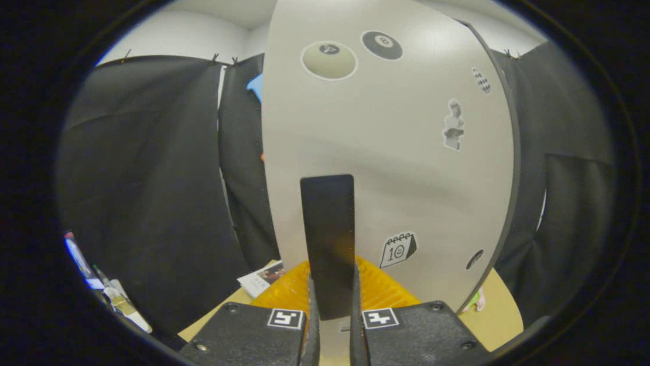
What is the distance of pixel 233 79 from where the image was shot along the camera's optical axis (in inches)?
35.07

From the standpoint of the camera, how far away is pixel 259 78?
2.849 feet

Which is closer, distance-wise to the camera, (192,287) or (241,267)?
(192,287)

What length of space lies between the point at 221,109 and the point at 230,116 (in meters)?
0.10

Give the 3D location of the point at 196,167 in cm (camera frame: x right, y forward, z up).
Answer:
(-65.9, 79.7, 9.1)

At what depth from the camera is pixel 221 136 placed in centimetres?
91.0

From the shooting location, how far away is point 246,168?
899 mm

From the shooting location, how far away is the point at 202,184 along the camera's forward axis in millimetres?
820

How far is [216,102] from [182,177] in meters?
0.52

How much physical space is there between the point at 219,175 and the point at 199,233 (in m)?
0.37

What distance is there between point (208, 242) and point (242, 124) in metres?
0.74

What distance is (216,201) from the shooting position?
2.882ft

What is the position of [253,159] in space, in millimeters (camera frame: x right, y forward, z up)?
(-357, 892, 136)

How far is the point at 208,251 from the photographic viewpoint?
801mm

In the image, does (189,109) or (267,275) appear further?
(189,109)

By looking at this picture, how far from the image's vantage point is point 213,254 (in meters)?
0.82

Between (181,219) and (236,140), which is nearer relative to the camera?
(181,219)

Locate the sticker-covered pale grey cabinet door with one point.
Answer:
[385,159]
